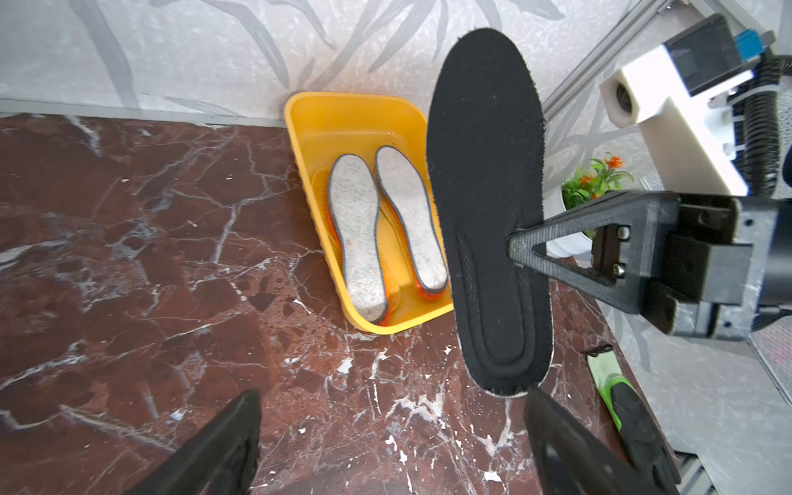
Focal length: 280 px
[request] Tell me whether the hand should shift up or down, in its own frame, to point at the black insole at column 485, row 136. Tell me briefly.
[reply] It's up.
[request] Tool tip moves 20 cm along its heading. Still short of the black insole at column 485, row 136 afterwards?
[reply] no
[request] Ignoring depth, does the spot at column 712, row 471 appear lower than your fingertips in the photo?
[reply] Yes.
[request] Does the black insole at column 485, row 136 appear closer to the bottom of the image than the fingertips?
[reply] No.
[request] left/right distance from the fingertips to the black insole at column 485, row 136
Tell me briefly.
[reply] I'd say 6.3 cm to the right.
